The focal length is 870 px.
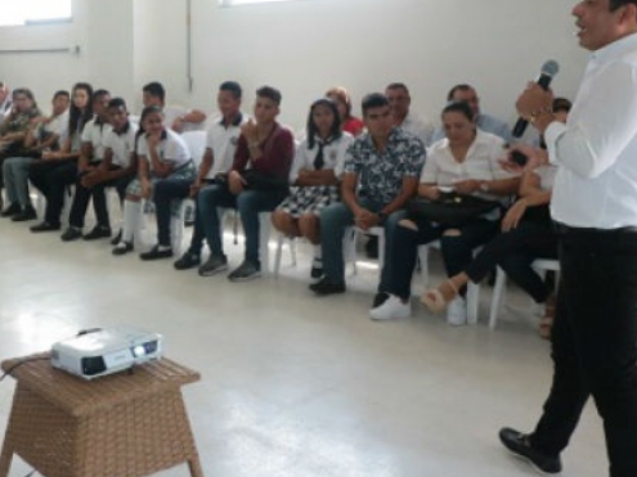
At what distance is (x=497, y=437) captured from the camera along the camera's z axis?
3.17m

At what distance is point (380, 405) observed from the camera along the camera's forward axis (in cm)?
342

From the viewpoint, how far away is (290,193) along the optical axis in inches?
214

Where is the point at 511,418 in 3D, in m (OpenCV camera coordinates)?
(0.69, 0.67, 3.37)

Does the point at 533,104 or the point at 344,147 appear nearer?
the point at 533,104

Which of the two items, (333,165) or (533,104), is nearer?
(533,104)

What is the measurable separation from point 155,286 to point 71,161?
2.29 m

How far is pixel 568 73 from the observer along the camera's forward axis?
590 centimetres

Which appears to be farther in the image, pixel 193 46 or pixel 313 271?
pixel 193 46

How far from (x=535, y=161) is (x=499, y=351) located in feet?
4.24

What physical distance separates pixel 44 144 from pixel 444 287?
4.40 meters

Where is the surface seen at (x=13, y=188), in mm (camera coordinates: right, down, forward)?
(-2654, -450, 7296)

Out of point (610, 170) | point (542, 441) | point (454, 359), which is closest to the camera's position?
point (610, 170)

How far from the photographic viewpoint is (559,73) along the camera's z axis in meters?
5.91

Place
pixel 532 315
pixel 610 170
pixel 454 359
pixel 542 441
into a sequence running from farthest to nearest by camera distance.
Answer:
pixel 532 315, pixel 454 359, pixel 542 441, pixel 610 170

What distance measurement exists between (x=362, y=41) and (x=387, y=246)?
8.28 feet

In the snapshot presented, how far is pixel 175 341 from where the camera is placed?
4.09m

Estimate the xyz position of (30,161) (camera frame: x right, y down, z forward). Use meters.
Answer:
(-2.47, -0.68, 7.22)

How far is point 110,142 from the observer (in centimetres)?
655

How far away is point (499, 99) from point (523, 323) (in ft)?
6.57

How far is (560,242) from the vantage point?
2678 mm

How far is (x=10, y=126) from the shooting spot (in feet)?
26.2

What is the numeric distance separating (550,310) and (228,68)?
13.7 ft
